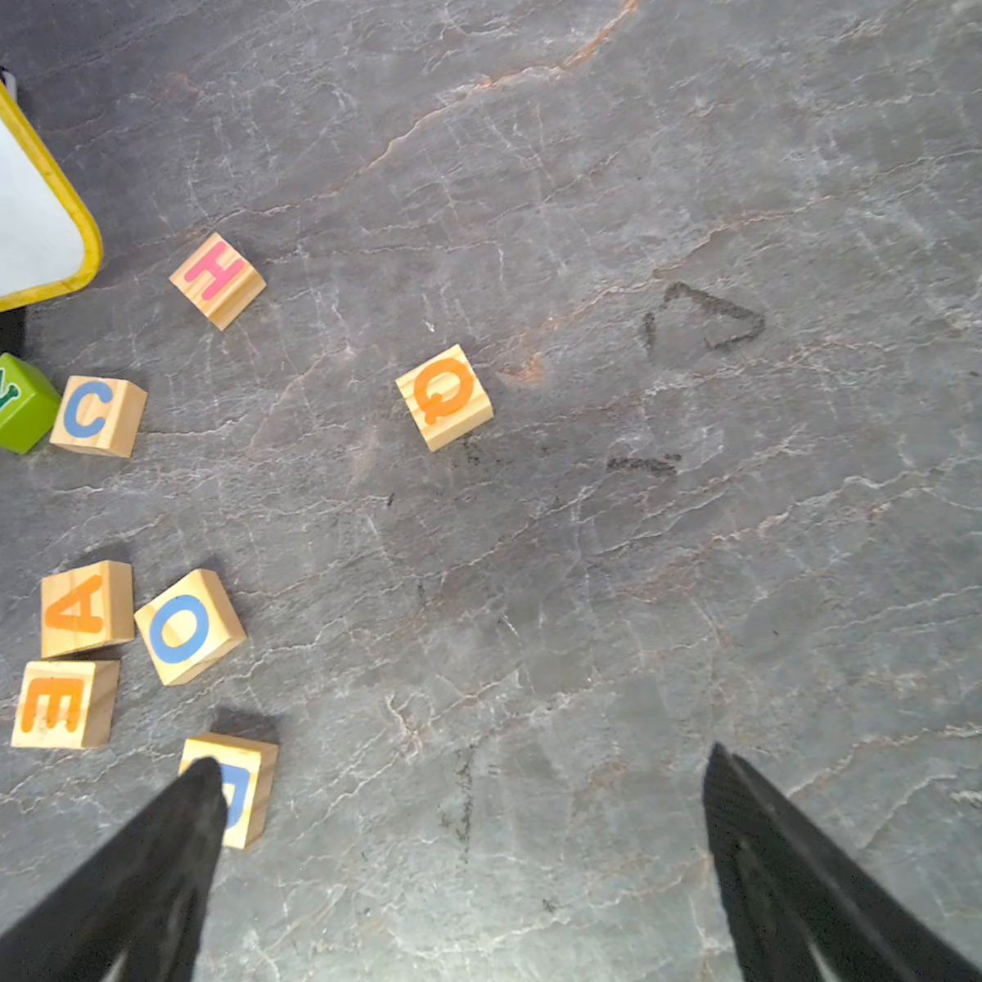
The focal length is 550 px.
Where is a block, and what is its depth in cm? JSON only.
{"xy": [188, 625], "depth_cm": 21.1}
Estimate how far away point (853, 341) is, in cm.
22.3
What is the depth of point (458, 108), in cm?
27.8
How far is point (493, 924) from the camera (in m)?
0.19
